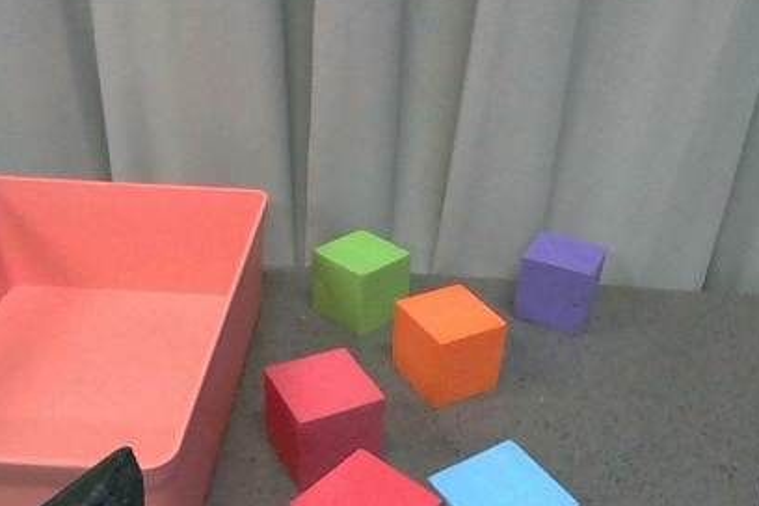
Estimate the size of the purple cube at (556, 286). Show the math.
True size ≈ 8.1 cm
Endpoints: (546, 327), (569, 239)
Size in pixels = √((569 − 546)² + (327 − 239)²) = 91 px
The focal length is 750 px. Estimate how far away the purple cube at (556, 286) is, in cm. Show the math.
Depth = focal length × true size / size in pixels = 750 × 8.1 / 91 = 66.8 cm
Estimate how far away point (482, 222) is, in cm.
70.7
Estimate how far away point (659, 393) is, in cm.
59.4
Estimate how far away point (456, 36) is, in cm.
63.6
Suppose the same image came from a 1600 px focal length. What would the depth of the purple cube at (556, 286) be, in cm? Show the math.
Depth = focal length × true size / size in pixels = 1600 × 8.1 / 91 = 142.4 cm
